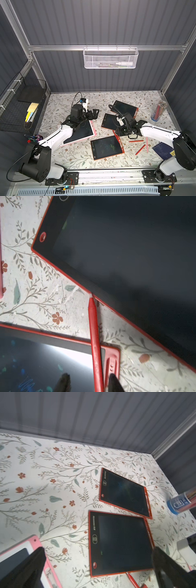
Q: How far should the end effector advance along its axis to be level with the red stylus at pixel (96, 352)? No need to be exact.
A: 4 cm
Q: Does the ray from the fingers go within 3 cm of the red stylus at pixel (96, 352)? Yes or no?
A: Yes
